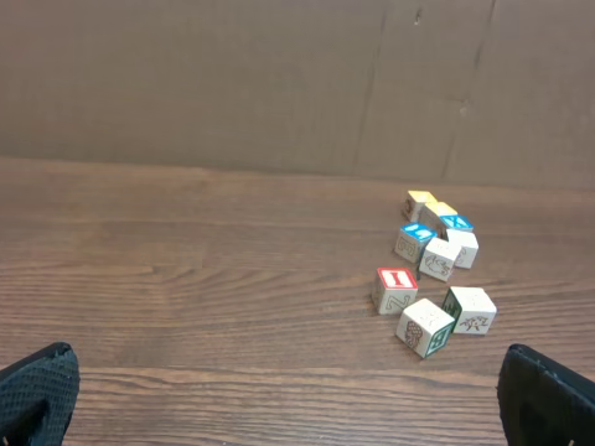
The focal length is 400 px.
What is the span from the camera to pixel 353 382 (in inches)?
11.70

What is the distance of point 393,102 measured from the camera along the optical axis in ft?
1.915

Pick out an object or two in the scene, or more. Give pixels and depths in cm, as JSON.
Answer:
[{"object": "green-marked block", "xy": [425, 327], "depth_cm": 31.4}, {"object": "pale cream block", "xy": [469, 310], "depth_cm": 33.9}, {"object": "red-and-white block", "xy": [396, 290], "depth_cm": 35.1}]

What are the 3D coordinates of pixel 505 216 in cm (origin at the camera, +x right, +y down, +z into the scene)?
(28.8, -0.9, 56.7)

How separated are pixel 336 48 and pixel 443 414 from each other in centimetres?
45.3

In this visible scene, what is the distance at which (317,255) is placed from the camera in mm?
433

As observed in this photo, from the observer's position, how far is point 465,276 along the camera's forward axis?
431mm

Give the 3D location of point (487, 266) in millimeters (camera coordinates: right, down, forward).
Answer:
(211, 49, 452)

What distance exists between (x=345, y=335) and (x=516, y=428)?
10.17 inches

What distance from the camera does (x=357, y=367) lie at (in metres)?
0.310

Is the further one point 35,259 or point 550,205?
point 550,205

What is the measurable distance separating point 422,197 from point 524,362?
45.0 cm

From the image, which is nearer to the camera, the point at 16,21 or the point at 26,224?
the point at 26,224

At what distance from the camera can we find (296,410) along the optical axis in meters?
0.271

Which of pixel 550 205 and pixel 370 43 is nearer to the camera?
pixel 370 43

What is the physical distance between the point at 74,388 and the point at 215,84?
52.5 cm

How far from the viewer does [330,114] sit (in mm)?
586

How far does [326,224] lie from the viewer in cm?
49.4
